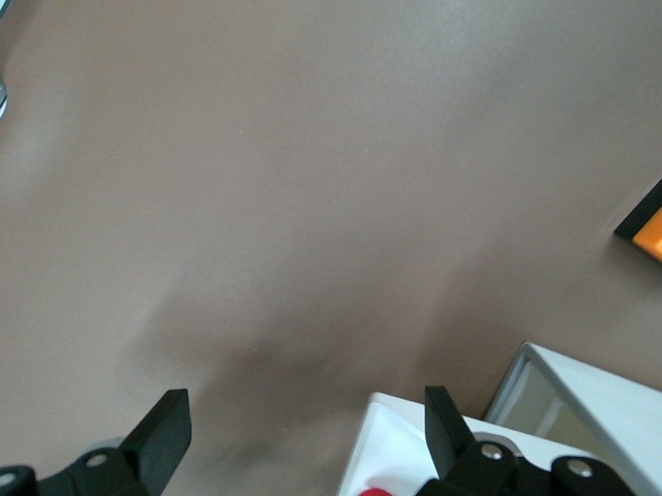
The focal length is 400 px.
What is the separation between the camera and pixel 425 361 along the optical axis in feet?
1.440

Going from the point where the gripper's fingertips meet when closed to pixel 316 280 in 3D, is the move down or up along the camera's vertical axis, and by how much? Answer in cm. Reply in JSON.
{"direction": "up", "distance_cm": 2.7}

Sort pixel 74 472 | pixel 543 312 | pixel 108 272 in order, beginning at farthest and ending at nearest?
pixel 108 272 > pixel 543 312 > pixel 74 472

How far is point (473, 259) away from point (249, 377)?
28.1 centimetres

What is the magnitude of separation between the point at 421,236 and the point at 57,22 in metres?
0.424

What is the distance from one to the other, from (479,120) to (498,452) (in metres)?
0.341

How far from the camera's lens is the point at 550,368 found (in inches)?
14.34

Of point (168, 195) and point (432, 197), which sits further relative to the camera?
point (168, 195)

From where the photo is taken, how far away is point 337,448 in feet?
1.548

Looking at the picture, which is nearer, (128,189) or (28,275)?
(128,189)

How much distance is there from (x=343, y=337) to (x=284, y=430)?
14.1cm

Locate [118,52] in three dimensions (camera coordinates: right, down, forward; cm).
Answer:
(-21.6, -19.8, 39.8)

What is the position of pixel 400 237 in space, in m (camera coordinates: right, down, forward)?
(0.069, -0.013, 0.411)

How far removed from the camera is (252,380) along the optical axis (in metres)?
0.462

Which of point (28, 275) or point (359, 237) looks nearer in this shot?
point (359, 237)

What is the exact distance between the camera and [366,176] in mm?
401

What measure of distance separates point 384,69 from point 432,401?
0.329 meters

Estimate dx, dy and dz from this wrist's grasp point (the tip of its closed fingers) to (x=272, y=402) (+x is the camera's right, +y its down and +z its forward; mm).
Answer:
(-60, 119, 303)

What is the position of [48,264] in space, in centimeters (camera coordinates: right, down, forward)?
(-32.7, 1.6, 45.5)

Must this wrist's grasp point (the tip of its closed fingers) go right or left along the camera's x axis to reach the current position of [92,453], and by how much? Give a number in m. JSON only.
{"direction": "left", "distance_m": 0.053}

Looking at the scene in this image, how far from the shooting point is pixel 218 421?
479mm

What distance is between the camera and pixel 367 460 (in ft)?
0.954

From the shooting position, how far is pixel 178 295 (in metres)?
0.448

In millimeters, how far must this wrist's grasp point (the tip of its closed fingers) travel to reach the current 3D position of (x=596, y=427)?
244

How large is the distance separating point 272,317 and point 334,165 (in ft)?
0.586

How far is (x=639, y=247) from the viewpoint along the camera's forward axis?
38.8cm

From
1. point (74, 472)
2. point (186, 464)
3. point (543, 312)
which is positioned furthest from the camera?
point (186, 464)
